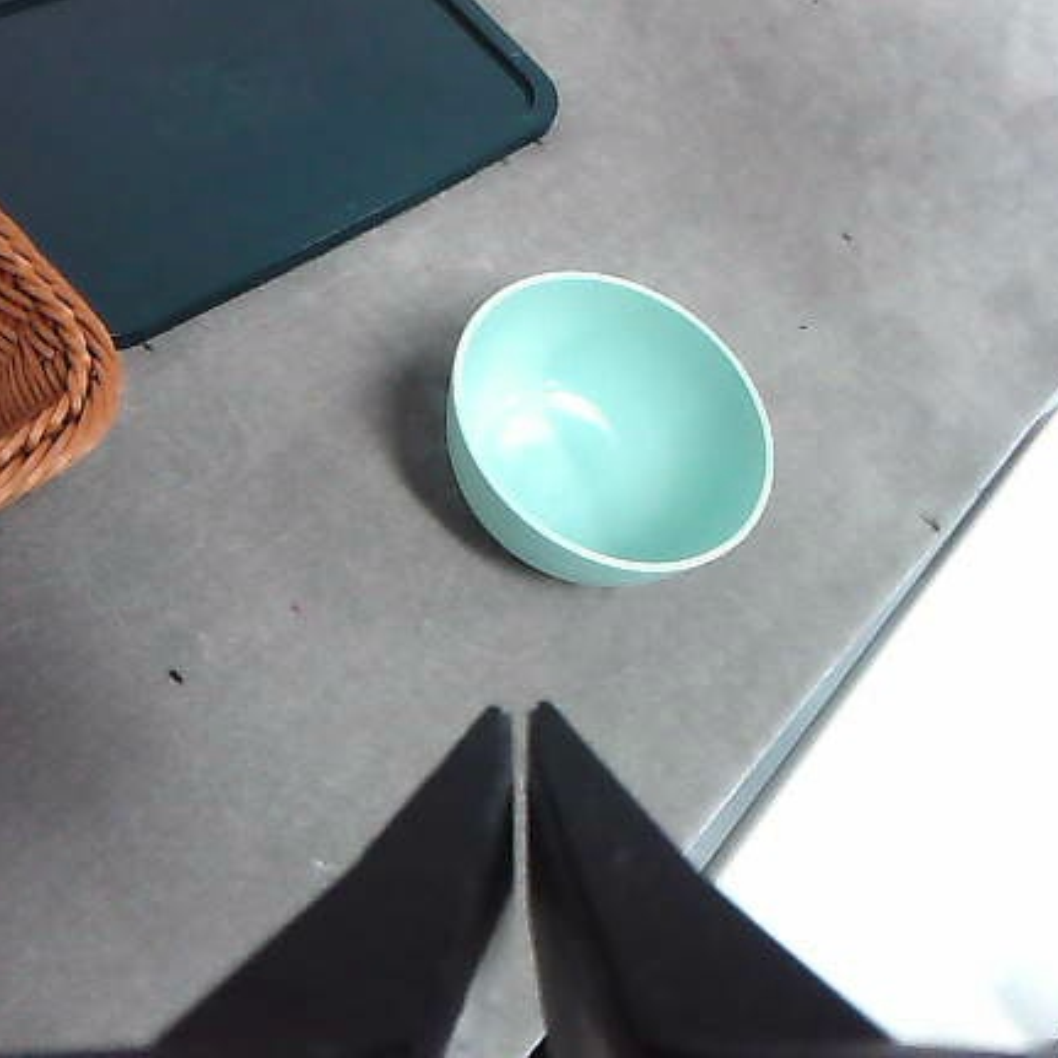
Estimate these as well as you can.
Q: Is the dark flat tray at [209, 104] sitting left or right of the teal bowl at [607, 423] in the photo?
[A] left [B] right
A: [A]
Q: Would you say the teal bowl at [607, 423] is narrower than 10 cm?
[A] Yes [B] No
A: [B]
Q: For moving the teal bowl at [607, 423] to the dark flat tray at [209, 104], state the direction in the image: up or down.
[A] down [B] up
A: [B]
